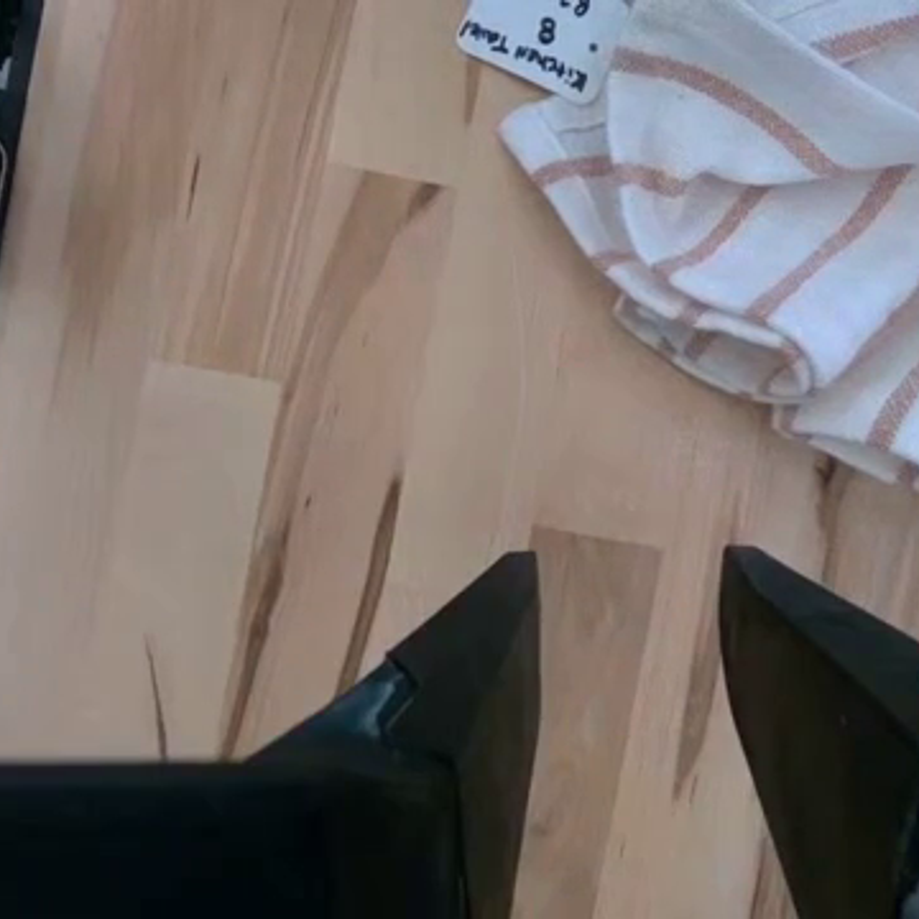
What distance separates the paper tag located at column 539, row 54 from the camera, in meters? About 0.264 metres
how far left right up down to get on the paper tag located at column 539, row 54
(Unit: meters) 0.014 metres to the left, then 0.084 metres up
